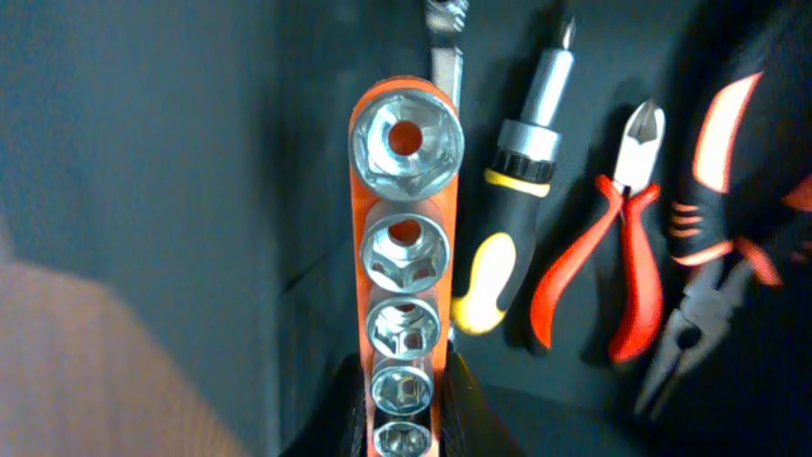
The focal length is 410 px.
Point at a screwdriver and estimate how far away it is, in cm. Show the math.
Pixel: (497, 243)
Endpoints: (464, 332), (574, 23)
Span in pixels = √((574 - 464)² + (332 - 23)²) = 328 px
Physical span ≈ 12.5 cm
Depth = focal length · physical span / span in pixels = 410 · 12.5 / 328 = 15.6 cm
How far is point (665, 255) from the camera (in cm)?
16.1
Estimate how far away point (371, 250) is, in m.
0.07
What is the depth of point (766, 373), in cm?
15.8
